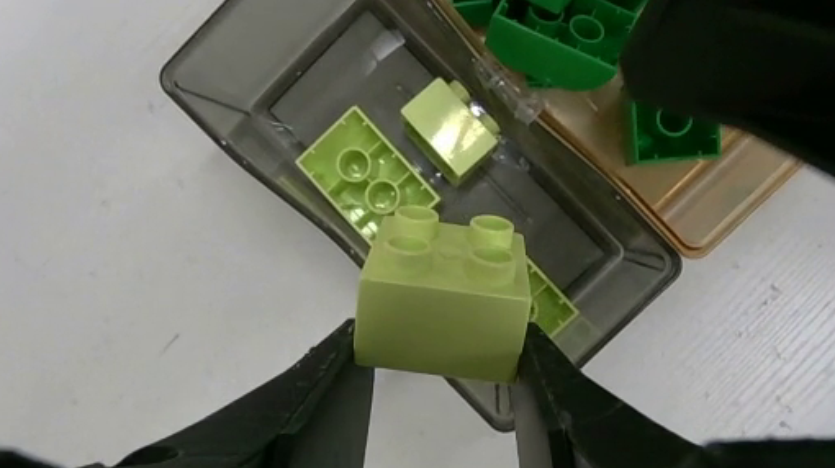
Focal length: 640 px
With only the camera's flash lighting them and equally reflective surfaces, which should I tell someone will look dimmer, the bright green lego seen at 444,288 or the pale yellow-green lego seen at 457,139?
The pale yellow-green lego
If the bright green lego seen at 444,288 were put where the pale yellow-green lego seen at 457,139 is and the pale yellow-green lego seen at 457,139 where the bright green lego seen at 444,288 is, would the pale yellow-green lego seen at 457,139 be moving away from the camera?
No
